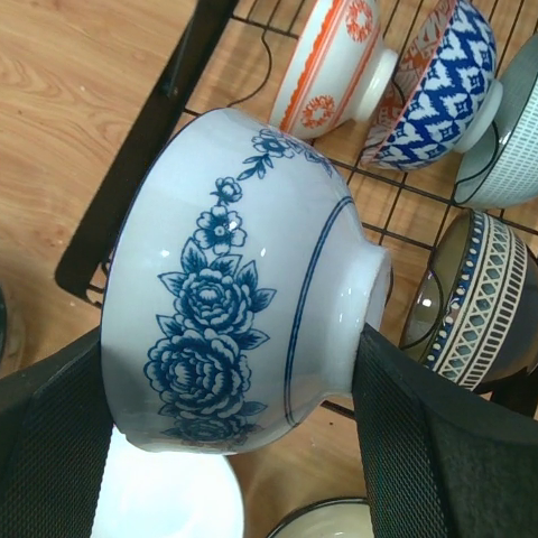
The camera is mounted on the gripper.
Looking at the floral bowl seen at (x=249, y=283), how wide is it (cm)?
Approximately 6.6 centimetres
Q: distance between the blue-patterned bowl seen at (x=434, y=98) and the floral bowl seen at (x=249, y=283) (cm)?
Approximately 20.4 centimetres
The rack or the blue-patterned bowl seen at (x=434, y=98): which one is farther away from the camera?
The rack
